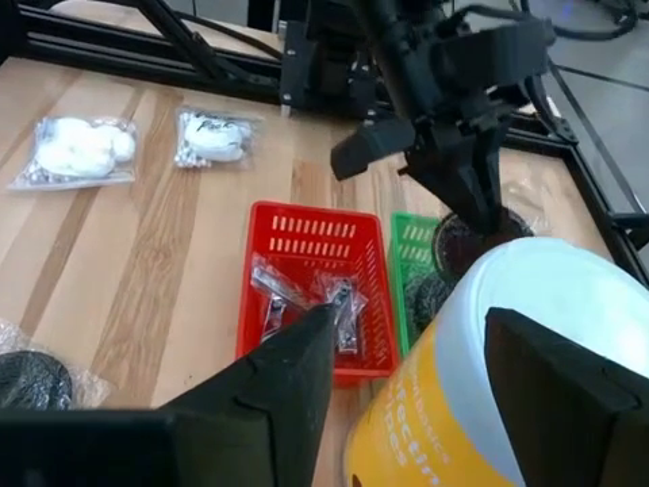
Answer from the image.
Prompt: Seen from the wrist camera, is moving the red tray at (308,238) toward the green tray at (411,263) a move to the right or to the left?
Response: right

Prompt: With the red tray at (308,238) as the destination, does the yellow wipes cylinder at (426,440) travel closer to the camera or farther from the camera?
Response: farther

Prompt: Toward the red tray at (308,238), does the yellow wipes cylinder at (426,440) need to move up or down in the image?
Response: up

